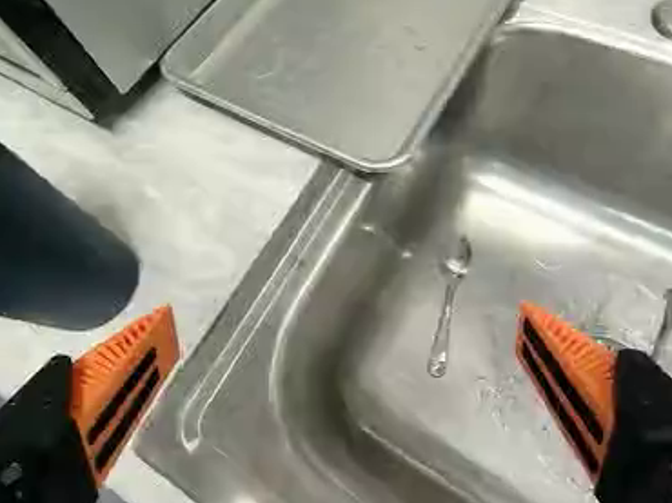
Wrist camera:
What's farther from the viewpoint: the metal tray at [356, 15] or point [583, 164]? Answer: Point [583, 164].
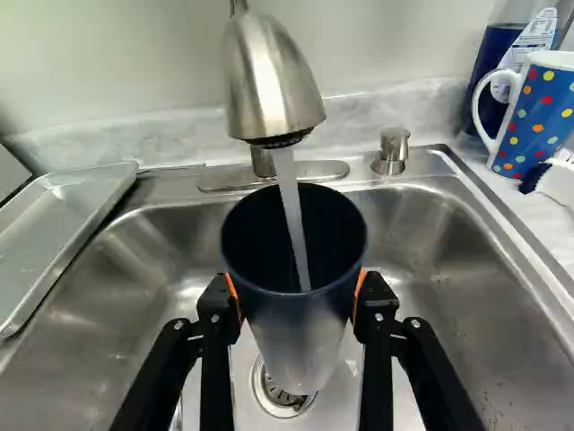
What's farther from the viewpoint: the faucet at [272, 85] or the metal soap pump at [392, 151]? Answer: The metal soap pump.
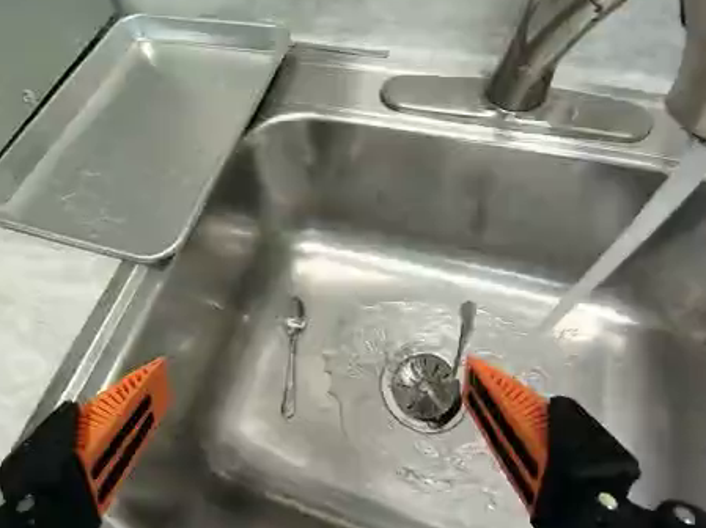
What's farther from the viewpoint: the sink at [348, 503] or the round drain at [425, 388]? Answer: The round drain.
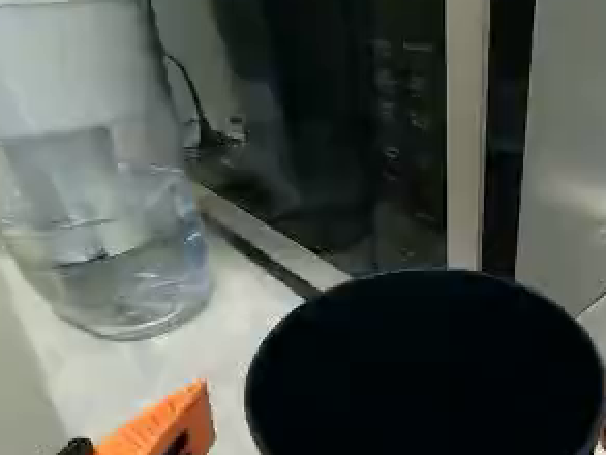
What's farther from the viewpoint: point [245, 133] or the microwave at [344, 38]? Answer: Point [245, 133].
